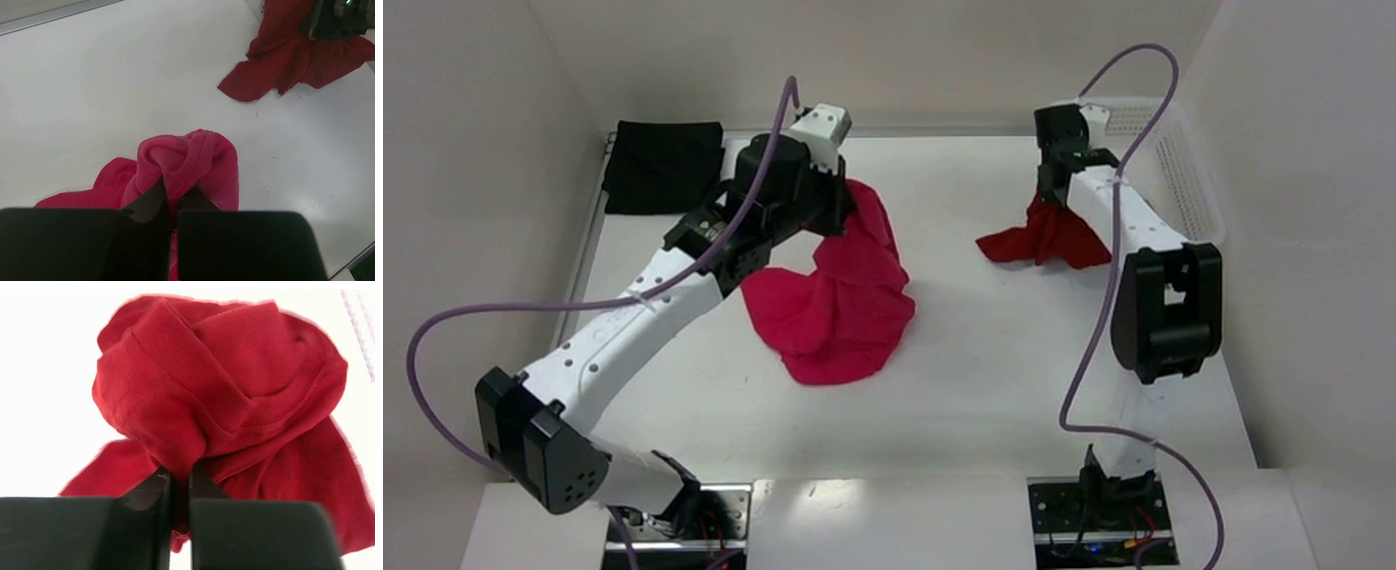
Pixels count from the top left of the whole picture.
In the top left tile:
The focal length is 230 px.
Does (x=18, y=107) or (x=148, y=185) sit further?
(x=18, y=107)

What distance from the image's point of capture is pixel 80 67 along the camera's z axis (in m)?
0.44

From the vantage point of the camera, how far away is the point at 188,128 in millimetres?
452

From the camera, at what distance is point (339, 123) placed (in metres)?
0.52

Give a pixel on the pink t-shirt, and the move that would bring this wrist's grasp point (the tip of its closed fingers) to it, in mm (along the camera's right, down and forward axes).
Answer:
[196, 161], offset (11, -7, -35)

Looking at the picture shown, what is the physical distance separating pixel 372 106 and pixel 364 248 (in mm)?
325

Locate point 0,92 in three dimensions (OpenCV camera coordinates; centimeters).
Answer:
(-33.4, -9.0, 40.7)

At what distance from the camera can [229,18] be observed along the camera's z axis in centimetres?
53.5

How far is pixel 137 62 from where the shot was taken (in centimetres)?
46.8

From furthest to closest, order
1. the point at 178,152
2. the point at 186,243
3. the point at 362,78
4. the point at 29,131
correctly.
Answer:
the point at 362,78, the point at 29,131, the point at 178,152, the point at 186,243

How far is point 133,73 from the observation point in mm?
459

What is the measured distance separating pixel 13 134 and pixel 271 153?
0.48 m

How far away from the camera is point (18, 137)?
1.292ft

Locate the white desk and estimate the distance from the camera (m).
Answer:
(117, 70), 0.456 m

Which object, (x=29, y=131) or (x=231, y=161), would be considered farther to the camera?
(x=29, y=131)

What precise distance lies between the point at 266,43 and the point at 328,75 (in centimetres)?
13.6

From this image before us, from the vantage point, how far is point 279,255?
0.03 m

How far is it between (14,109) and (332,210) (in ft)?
2.09

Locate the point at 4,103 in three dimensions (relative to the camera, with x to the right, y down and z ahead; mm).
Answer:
(-323, -70, 403)
